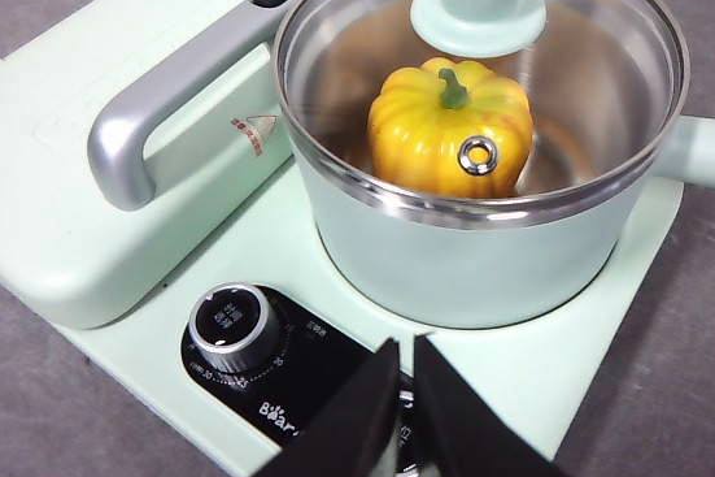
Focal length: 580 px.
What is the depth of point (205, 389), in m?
0.247
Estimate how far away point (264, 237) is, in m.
0.292
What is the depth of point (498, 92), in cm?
27.2
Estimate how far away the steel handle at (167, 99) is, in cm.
26.9
